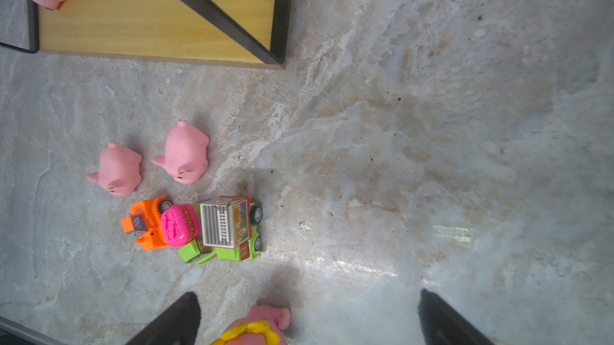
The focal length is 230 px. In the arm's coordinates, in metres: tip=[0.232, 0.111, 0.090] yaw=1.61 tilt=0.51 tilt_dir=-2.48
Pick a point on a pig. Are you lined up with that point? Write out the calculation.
Pig: pixel (185, 162)
Going straight down, the gripper lands at: (341, 239)
Gap right in the image ~ -0.119 m
Gap up in the image ~ 0.055 m
Image right, in the arm's axes = (cos(yaw), sin(yaw)) = (cos(1.61), sin(1.61)) = (-0.039, 0.999)
Image up, in the arm's axes = (-sin(yaw), cos(yaw)) = (-0.999, -0.039)
Move = gap right * image right + gap up * image up = -0.119 * (-0.039, 0.999) + 0.055 * (-0.999, -0.039) = (-0.050, -0.121) m
Goal = tip + move = (0.232, 0.111) + (-0.050, -0.121) = (0.182, -0.010) m
Distance to move = sqrt((-0.050)**2 + (-0.121)**2) = 0.131 m
Lined up (within 0.02 m)? 0.131 >= 0.02, so no
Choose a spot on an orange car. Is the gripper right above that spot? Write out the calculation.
Orange car: pixel (141, 224)
Going straight down, the gripper lands at: (341, 239)
Gap right in the image ~ -0.164 m
Gap up in the image ~ 0.004 m
Image right, in the arm's axes = (cos(yaw), sin(yaw)) = (cos(1.61), sin(1.61)) = (-0.039, 0.999)
Image up, in the arm's axes = (-sin(yaw), cos(yaw)) = (-0.999, -0.039)
Move = gap right * image right + gap up * image up = -0.164 * (-0.039, 0.999) + 0.004 * (-0.999, -0.039) = (0.002, -0.164) m
Goal = tip + move = (0.232, 0.111) + (0.002, -0.164) = (0.234, -0.053) m
Distance to move = sqrt(0.002**2 + (-0.164)**2) = 0.164 m
Lined up (within 0.02 m)? 0.164 >= 0.02, so no
